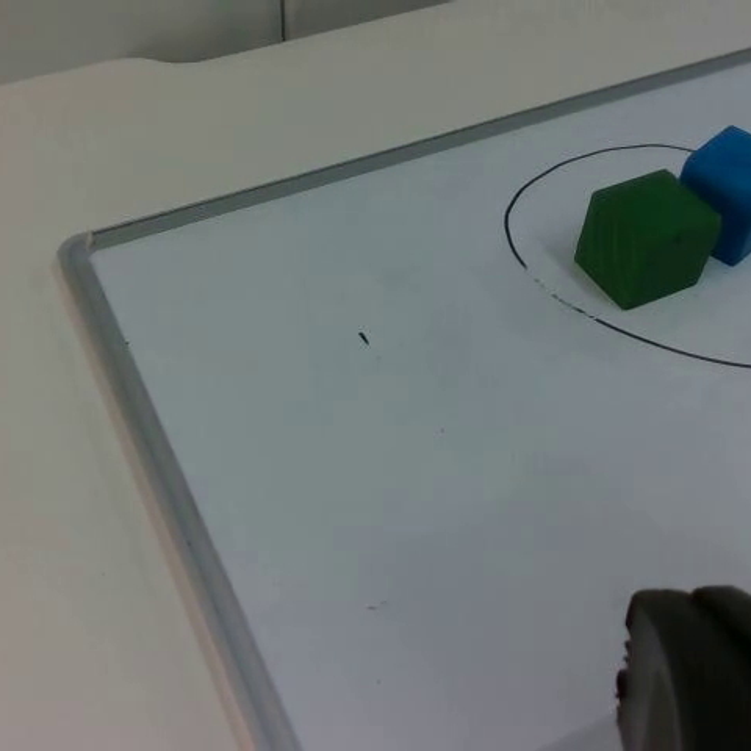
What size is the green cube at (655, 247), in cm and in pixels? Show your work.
Physical span ≈ 7.7 cm
Opposite edges: (599, 191), (692, 284)
Apparent span = sqrt((692 - 599)^2 + (284 - 191)^2) = 132 px
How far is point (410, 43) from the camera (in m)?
0.745
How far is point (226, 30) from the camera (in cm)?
76.4
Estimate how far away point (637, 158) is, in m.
0.634
